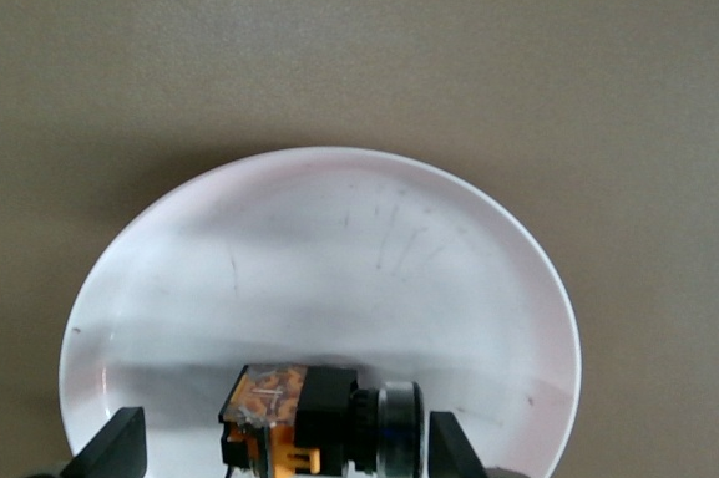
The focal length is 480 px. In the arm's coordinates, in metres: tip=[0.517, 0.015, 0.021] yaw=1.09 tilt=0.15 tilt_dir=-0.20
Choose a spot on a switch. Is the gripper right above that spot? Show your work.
Switch: pixel (314, 440)
Where the gripper would land: (291, 422)
Gap right in the picture ≈ 0.008 m
Gap up in the picture ≈ 0.001 m
Picture right, in the arm's axes = (cos(yaw), sin(yaw)) = (cos(1.09), sin(1.09)) = (0.462, 0.887)
Picture up, in the arm's axes = (-sin(yaw), cos(yaw)) = (-0.887, 0.462)
Move = gap right · picture right + gap up · picture up = 0.008 · (0.462, 0.887) + 0.001 · (-0.887, 0.462) = (0.003, 0.008) m
Goal = tip + move = (0.517, 0.015) + (0.003, 0.008) = (0.520, 0.023) m
Length of the move = √(0.003² + 0.008²) = 0.009 m
Lined up (within 0.02 m)? 0.009 < 0.02, so yes
